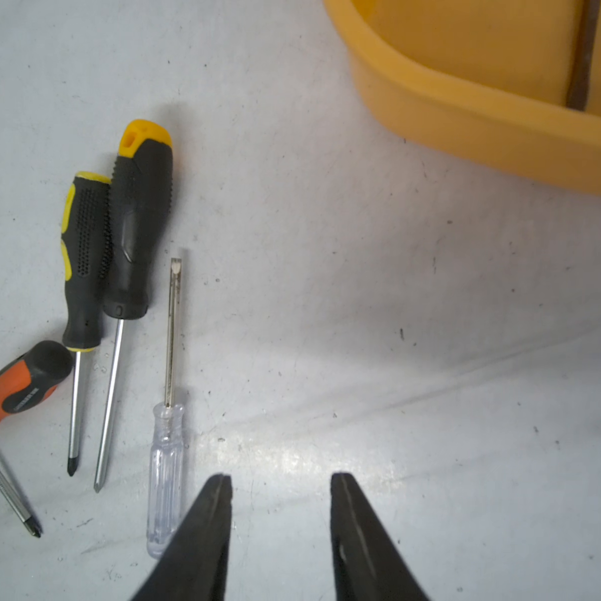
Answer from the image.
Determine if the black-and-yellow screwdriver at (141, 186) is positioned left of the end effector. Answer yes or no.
yes
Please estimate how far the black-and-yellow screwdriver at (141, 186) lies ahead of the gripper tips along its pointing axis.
0.093 m
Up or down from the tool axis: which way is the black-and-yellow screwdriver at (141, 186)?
up
